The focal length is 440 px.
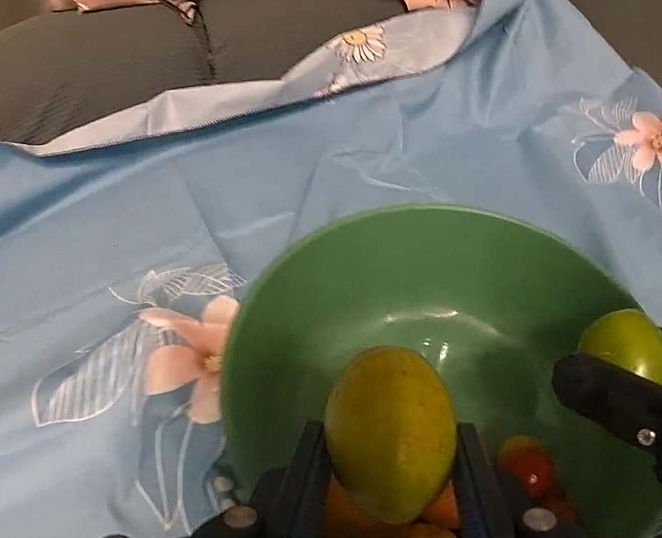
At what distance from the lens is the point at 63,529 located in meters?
0.18

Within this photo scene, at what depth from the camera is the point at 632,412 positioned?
0.09 meters

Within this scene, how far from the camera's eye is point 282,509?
77 millimetres

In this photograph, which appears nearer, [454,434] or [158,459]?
[454,434]

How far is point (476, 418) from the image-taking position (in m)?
0.23

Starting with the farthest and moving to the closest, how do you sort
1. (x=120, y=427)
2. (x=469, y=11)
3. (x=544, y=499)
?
(x=469, y=11)
(x=120, y=427)
(x=544, y=499)

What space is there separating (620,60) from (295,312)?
0.61 meters

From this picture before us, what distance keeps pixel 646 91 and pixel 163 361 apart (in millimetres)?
648

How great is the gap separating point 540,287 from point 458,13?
44.0cm

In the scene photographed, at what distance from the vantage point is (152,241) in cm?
34.4

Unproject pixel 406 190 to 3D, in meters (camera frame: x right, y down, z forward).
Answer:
(0.068, -0.074, 0.399)

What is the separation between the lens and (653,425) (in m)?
0.08

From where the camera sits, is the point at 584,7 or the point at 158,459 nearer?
the point at 158,459

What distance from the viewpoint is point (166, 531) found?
0.602 ft

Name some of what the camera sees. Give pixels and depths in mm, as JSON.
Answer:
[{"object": "yellow-green mango", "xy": [391, 431], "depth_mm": 92}, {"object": "green bowl", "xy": [430, 288], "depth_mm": 262}, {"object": "blue cloth", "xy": [109, 260], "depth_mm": 332}]

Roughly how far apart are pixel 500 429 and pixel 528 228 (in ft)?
0.38

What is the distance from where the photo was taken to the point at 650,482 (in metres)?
0.13

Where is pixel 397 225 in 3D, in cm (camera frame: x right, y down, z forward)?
(3.7, -2.4, 24.1)
